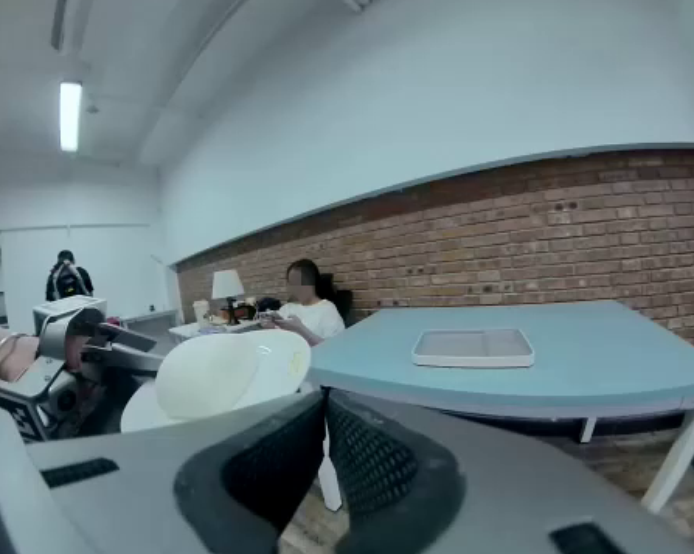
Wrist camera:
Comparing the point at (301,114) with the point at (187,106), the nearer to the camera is the point at (301,114).
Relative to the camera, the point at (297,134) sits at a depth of 146 cm.
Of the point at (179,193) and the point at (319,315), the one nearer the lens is the point at (319,315).
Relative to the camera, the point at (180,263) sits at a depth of 292 cm.
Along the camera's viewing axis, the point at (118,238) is 245 cm out.
